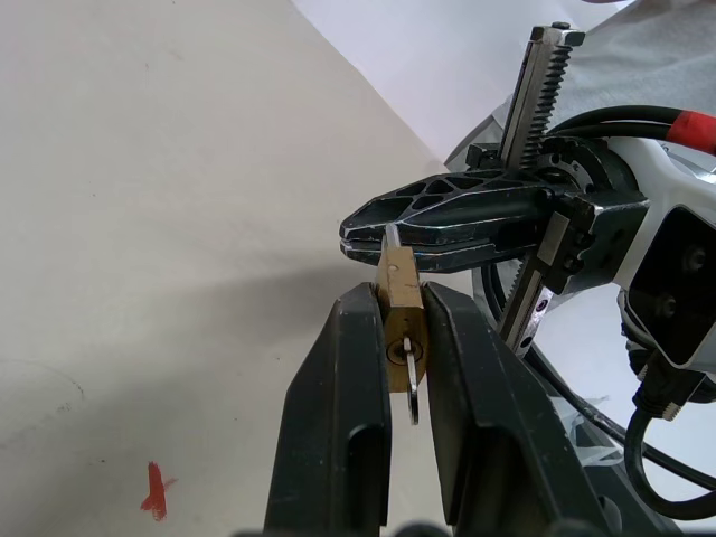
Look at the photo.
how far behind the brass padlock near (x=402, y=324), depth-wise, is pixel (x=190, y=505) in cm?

4.7 cm more distance.

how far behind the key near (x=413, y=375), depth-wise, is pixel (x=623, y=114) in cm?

6.4 cm more distance.

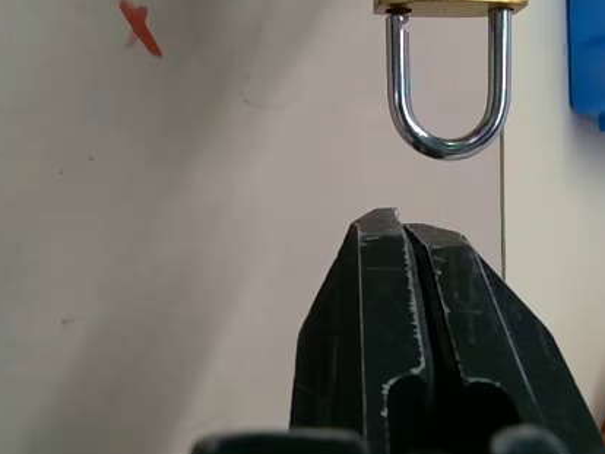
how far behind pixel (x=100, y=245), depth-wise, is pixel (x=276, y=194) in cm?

4.3 cm more distance.

